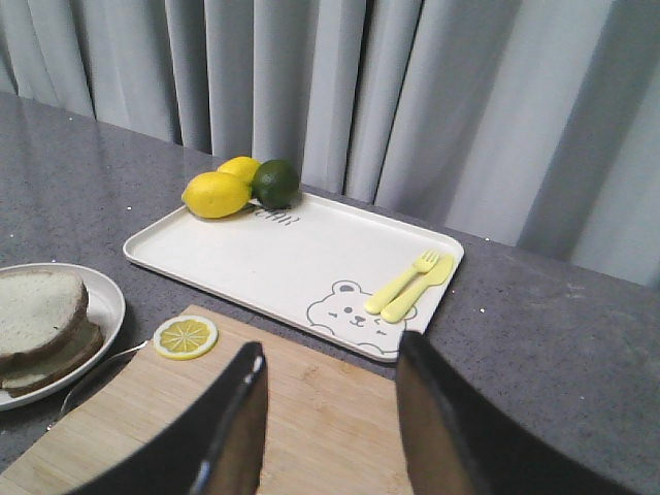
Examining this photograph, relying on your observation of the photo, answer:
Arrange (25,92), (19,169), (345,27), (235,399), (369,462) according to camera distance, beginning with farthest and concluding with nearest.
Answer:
1. (25,92)
2. (19,169)
3. (345,27)
4. (369,462)
5. (235,399)

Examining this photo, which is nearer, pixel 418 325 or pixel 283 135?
pixel 418 325

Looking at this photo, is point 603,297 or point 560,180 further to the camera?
point 560,180

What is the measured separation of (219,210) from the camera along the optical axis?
68.2 cm

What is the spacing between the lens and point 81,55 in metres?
0.951

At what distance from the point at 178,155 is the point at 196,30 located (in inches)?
8.08

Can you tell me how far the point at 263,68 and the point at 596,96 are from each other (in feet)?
1.493

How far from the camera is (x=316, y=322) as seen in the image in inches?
21.38

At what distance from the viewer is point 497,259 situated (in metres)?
0.684

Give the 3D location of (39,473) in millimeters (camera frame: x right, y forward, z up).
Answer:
(-204, 364, -169)

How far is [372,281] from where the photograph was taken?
614mm

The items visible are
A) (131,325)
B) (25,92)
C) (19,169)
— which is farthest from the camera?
(25,92)

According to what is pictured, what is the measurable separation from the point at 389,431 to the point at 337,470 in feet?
0.186

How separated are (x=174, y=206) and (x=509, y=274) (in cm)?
46.8

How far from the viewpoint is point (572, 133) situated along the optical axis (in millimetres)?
642

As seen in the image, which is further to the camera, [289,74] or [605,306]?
[289,74]

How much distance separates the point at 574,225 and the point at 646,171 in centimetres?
11.8

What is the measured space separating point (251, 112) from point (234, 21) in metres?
0.148

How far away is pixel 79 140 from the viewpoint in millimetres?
894

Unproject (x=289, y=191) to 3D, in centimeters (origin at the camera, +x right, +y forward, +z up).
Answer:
(-5.3, 71.7, 6.3)

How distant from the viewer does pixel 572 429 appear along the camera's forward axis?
45.8 cm

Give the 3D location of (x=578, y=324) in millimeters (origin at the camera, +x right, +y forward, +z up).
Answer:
(286, 584, -101)

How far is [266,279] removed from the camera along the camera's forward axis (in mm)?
598
